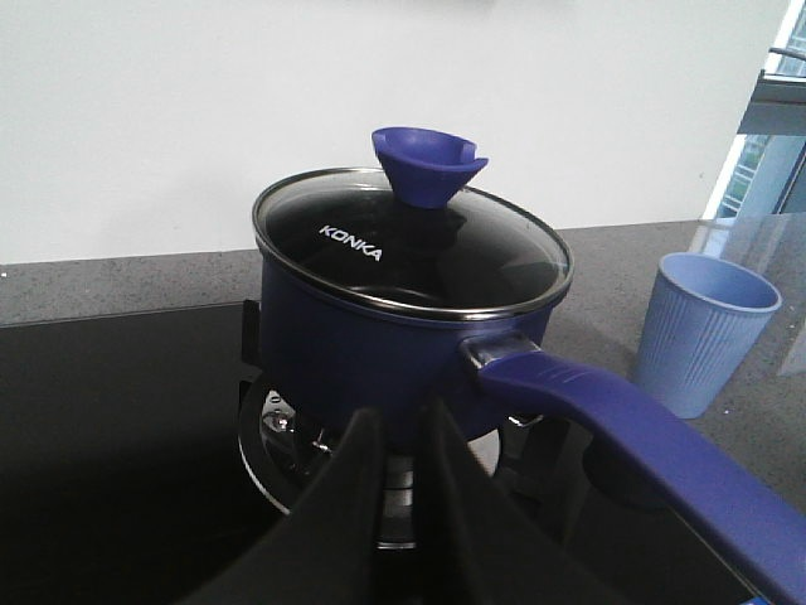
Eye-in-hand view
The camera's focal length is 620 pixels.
1. If this photo were mirrored left to right, would the pot handle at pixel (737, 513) end up on the left half?
yes
2. To approach the metal lid from the side away from the light blue ribbed cup, do I come in from the right or left, in the camera view?
left
3. To close the sideways distance to the pot handle, should the arm shift right or left as seen by the wrist camera?
right
4. A point one quarter of the way from the metal lid toward the light blue ribbed cup lies on which side of the metal lid, left or right?
right
5. If a banner gradually covered the image from the bottom up, which of the pot handle or the metal lid would be hidden first?
the pot handle
